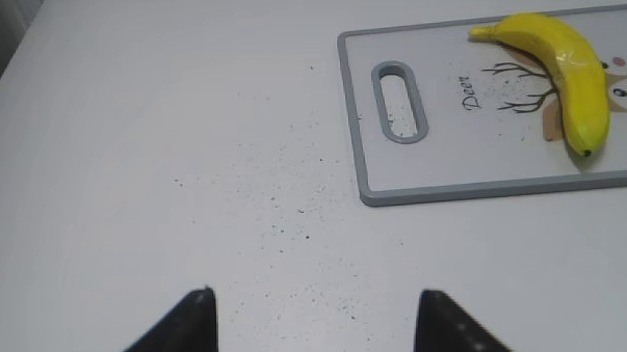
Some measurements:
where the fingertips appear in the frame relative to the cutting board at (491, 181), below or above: Below.
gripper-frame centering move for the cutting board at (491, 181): Right 14.3 cm; down 6.3 cm.
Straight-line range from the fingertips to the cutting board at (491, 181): 32.6 cm.
